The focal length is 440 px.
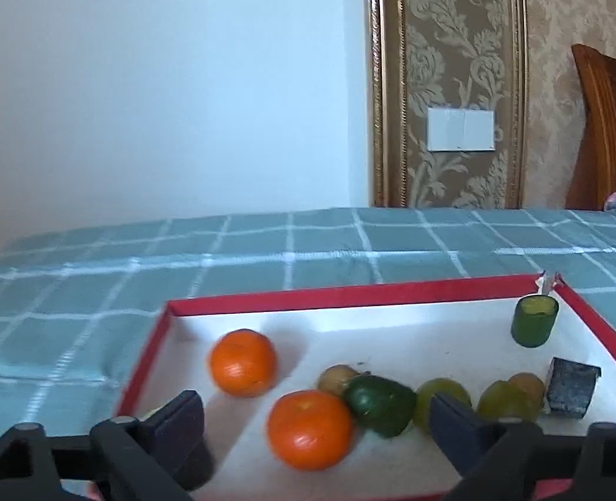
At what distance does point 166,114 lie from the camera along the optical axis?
0.779 m

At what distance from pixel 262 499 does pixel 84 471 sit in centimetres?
13.3

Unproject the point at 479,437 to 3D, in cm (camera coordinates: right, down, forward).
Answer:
(4.5, 4.8, 10.1)

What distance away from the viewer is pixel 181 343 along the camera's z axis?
0.324m

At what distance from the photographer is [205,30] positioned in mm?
745

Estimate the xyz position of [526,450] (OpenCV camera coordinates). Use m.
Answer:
(0.047, 0.042, 0.078)

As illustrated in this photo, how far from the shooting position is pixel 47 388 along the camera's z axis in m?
0.273

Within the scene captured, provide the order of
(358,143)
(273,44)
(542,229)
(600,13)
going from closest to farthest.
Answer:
(542,229), (273,44), (358,143), (600,13)

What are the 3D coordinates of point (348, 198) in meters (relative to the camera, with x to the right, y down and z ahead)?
(0.086, -0.111, 0.931)

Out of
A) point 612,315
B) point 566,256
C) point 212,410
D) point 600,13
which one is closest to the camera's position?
point 212,410

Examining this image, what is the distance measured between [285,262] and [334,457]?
289 millimetres

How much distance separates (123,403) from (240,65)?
72.1 centimetres

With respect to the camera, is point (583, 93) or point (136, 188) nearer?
point (136, 188)

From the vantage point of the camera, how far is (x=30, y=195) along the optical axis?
0.749m

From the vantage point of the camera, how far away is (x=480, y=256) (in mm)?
468

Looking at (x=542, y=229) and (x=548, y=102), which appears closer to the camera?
(x=542, y=229)

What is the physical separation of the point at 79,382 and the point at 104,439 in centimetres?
24.0

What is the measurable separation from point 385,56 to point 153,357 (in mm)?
696

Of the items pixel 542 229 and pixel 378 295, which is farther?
pixel 542 229

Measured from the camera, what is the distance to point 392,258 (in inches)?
18.50

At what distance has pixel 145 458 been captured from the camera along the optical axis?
77mm

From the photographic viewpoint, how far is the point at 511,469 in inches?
2.78
